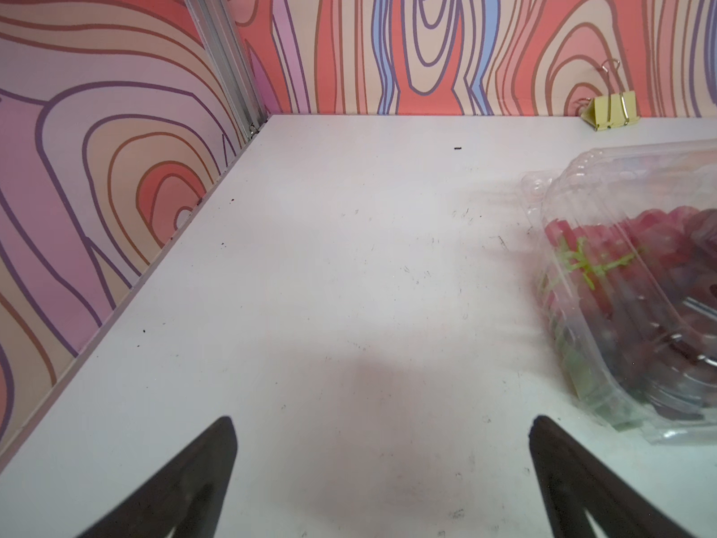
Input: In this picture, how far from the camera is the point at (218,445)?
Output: It's 3.6 inches away.
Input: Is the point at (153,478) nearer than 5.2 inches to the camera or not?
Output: Yes
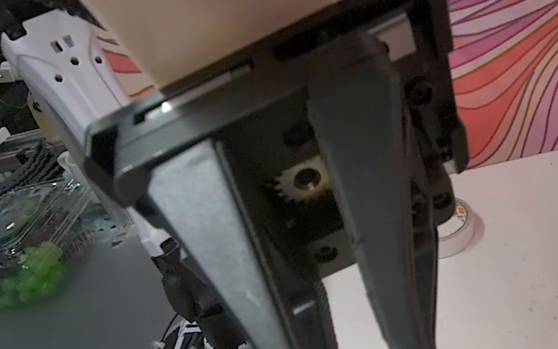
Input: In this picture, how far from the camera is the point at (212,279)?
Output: It's 4.5 inches away.
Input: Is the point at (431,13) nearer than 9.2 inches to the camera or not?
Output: Yes
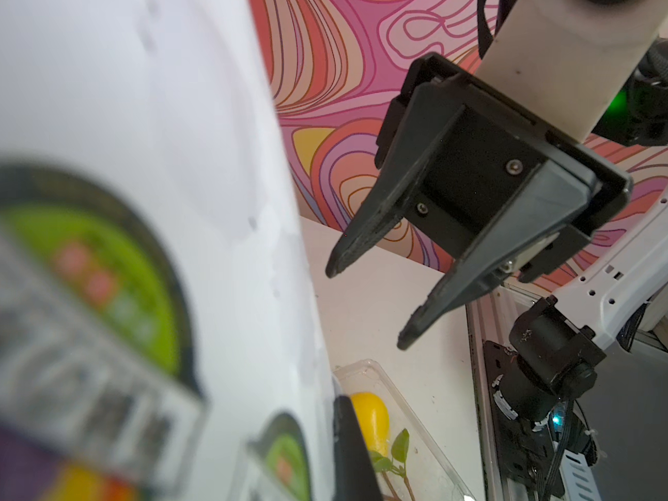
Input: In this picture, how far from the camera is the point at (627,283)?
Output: It's 14.8 inches away.
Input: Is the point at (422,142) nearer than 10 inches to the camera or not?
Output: Yes
